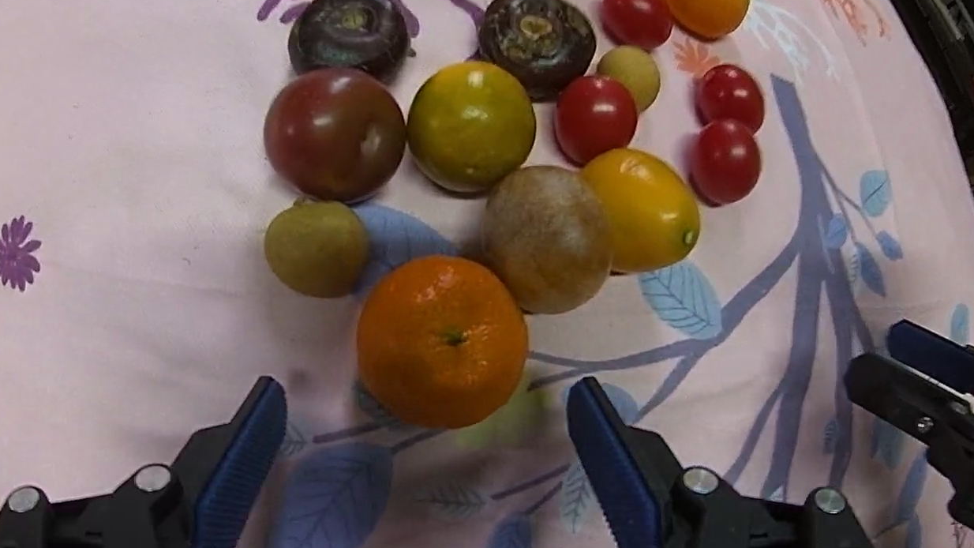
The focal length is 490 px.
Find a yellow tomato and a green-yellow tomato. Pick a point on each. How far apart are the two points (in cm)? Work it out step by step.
Yellow tomato: at (643, 208), depth ≈ 12.7 cm
Green-yellow tomato: at (472, 125), depth ≈ 12.8 cm
Gap in the image plane ≈ 5.4 cm
Depth gap = 12.8 - 12.7 = 0.1 cm
Straight-line distance = √(gap in the image plane² + depth gap²) = √(5.4² + 0.1²) = 5.4 cm
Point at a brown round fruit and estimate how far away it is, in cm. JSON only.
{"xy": [547, 238], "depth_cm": 11.8}
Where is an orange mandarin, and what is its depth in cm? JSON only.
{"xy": [442, 341], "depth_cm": 11.2}
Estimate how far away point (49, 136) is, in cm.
14.1
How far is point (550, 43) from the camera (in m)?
0.152
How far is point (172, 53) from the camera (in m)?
0.156
